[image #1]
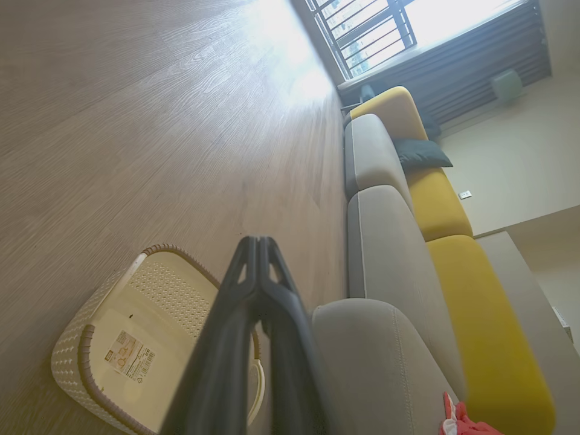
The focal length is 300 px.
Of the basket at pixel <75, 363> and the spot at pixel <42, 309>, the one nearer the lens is the basket at pixel <75, 363>.
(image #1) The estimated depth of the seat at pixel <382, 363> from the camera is 0.67 m.
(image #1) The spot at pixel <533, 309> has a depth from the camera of 1.82 m.
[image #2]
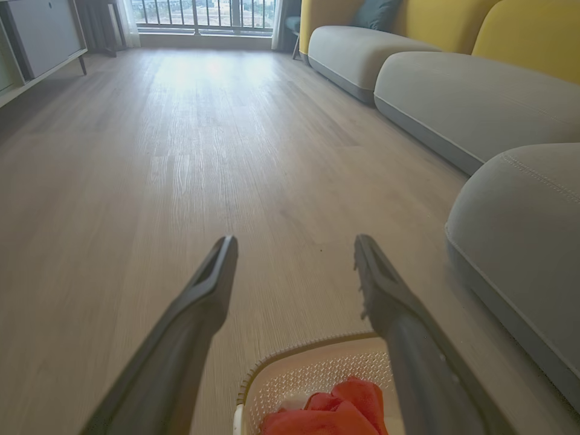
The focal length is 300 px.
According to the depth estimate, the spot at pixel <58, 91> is 1.84 m from the camera.
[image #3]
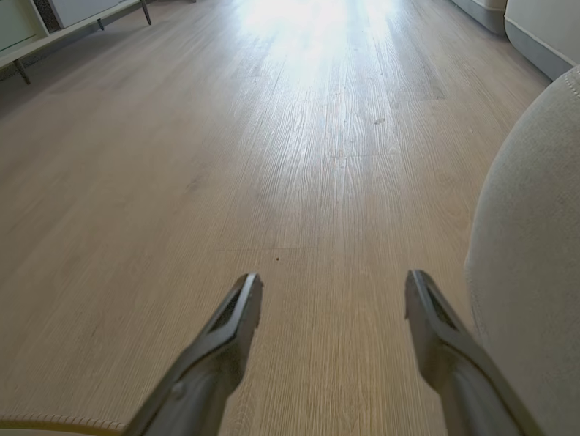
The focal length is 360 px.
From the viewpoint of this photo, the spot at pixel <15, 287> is 0.68 m away.
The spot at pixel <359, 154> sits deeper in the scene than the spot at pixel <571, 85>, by 0.61 m.
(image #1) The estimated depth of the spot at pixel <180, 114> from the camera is 0.84 m.
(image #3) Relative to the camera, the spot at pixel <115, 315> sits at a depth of 0.59 m.
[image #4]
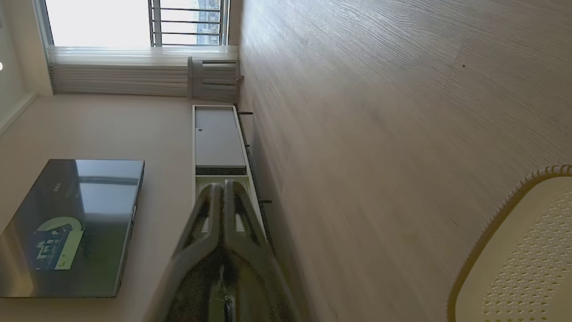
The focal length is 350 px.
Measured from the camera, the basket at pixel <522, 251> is 0.46 m away.
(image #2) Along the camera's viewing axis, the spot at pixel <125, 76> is 2.16 m out.
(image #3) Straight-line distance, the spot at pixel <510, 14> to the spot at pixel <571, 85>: 1.22 m.
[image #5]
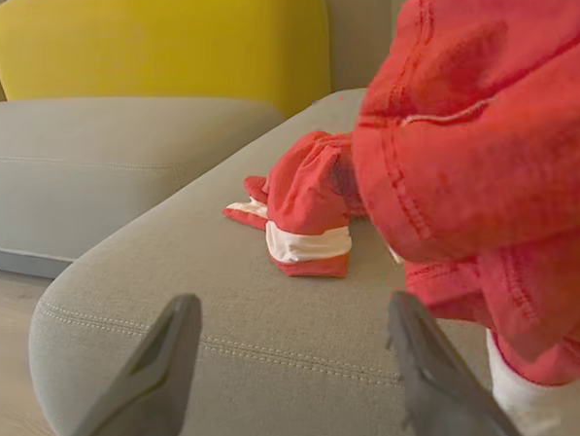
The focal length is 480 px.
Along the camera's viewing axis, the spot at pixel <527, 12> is 0.16 m out.
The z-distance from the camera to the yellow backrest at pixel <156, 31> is 1.44 m.
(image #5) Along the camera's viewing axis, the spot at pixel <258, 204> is 0.56 m out.
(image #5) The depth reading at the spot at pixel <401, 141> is 0.17 m.
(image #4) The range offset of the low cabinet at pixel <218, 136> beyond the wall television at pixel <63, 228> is 0.49 m.
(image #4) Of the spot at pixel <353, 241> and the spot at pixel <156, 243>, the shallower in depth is the spot at pixel <353, 241>.
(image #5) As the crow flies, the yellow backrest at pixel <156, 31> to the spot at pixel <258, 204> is 1.08 m.
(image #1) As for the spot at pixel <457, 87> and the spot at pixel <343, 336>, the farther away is the spot at pixel <457, 87>.
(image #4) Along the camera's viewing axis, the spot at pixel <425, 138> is 0.84 m out.
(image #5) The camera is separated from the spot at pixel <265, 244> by 0.51 m.
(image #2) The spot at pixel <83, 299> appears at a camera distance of 0.67 m.
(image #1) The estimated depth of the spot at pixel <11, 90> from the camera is 0.46 m.
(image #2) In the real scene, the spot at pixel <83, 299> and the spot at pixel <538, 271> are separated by 0.91 m, point to point.
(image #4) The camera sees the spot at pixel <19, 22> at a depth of 3.13 m.
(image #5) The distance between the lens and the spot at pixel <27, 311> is 1.11 m.
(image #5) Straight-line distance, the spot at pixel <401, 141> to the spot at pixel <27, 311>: 1.17 m.
